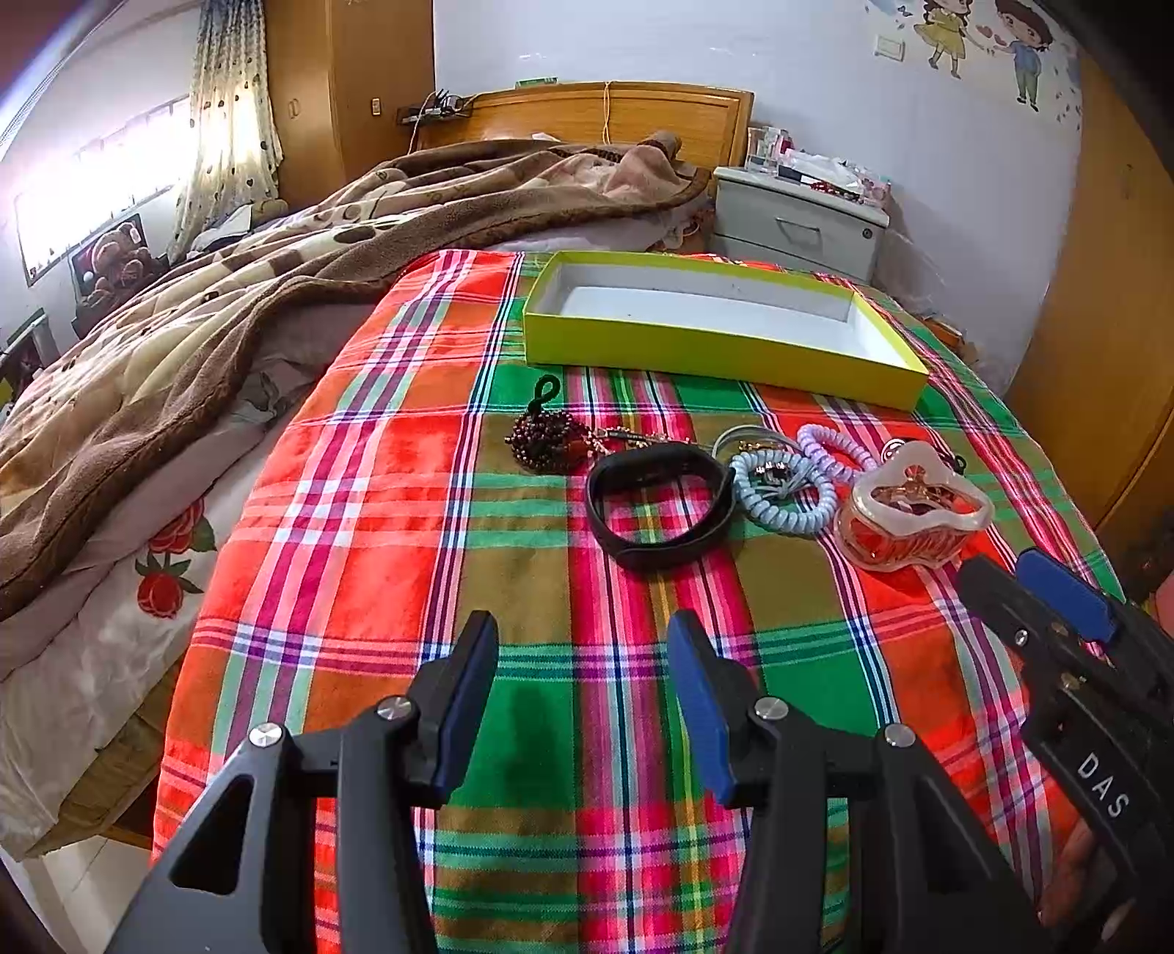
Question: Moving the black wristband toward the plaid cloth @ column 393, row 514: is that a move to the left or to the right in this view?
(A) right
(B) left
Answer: B

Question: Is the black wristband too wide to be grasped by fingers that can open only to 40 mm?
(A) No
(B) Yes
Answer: B

